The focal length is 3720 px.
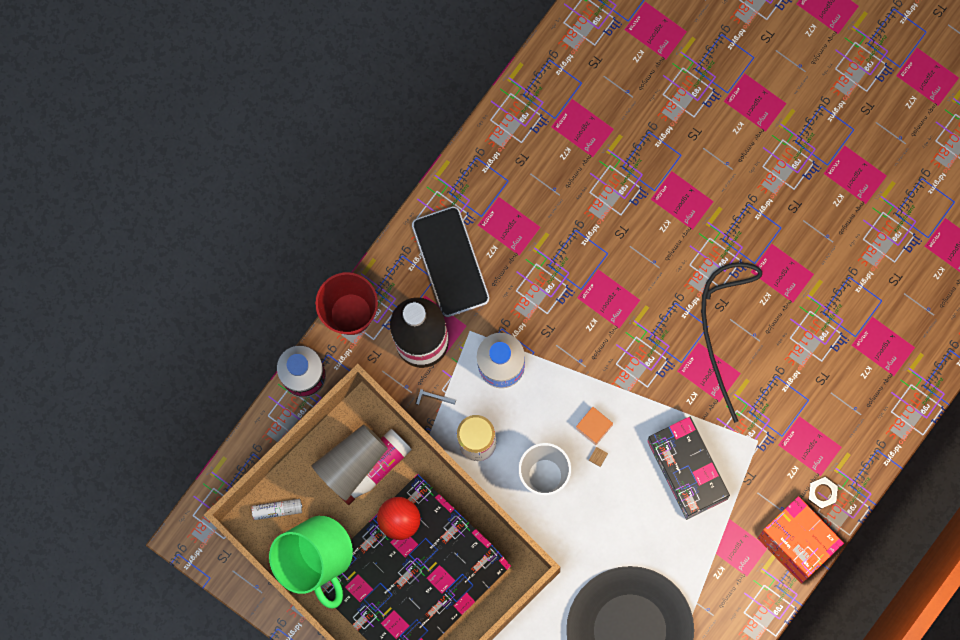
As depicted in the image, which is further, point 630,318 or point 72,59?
point 72,59

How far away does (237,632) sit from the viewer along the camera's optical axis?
243.54 inches

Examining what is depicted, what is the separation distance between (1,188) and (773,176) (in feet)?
5.114

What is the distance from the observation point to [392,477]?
17.340 feet

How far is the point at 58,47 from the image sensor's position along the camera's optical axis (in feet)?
20.740

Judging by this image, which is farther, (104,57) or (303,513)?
(104,57)

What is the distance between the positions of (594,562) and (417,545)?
0.269 metres

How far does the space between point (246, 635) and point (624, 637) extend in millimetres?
1111

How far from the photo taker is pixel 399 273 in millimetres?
5327

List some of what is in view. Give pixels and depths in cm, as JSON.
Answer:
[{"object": "can", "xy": [476, 437], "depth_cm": 515.8}, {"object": "hex key", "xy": [433, 396], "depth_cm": 529.5}]

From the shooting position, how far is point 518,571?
526.4 centimetres

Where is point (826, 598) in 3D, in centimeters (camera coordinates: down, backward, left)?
(46.2, -617.4, -57.5)

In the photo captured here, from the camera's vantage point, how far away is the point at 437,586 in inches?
201.66

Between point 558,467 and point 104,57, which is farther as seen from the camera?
point 104,57

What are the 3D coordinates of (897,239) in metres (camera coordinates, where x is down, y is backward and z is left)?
(-0.115, -5.319, -0.597)

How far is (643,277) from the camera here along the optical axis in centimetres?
531.9

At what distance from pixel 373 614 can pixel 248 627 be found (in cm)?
107.6

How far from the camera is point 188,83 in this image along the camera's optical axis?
20.699 feet
